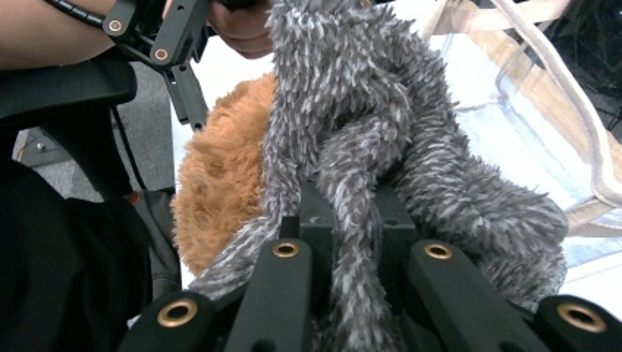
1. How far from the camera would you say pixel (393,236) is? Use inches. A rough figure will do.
3 inches.
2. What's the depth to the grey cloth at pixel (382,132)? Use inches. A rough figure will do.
The grey cloth at pixel (382,132) sits about 3 inches away.
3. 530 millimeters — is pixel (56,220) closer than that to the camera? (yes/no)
Yes.
